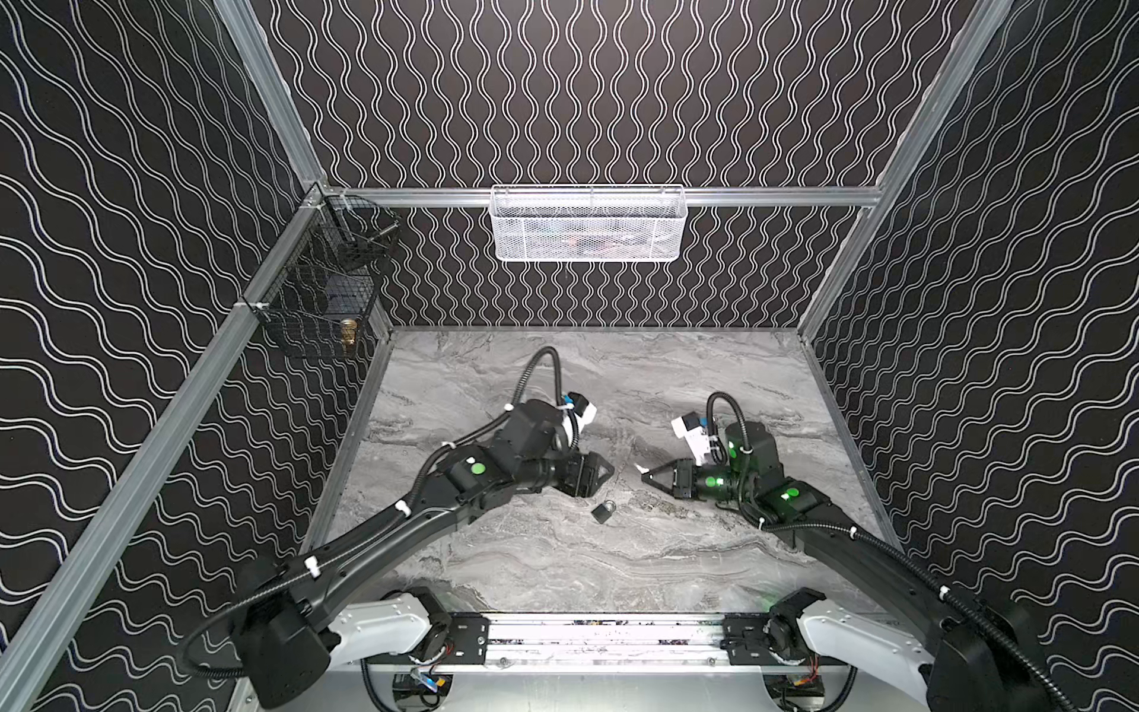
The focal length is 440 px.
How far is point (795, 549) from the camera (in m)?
0.585
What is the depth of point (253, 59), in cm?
73.7
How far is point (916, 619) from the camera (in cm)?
45.1
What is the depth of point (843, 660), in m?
0.589
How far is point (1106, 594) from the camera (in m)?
0.537
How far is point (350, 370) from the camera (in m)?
1.090
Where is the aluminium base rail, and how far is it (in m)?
(515, 642), 0.769 m
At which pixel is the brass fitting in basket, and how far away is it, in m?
(348, 325), 0.826 m
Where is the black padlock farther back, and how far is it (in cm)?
(602, 512), 89.5 cm
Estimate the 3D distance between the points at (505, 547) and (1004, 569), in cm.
80.4
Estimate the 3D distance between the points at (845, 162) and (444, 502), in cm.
100.4
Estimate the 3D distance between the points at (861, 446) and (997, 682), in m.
0.704
